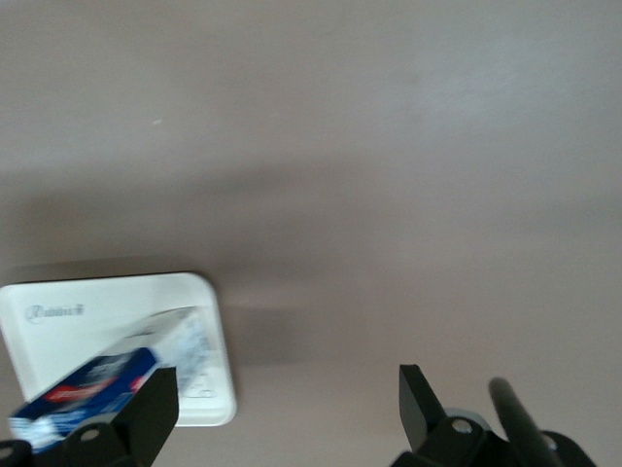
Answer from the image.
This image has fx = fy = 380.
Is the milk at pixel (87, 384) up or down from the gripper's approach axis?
Down.
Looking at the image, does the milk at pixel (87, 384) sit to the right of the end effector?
No.
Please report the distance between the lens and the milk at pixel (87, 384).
32.2 cm.
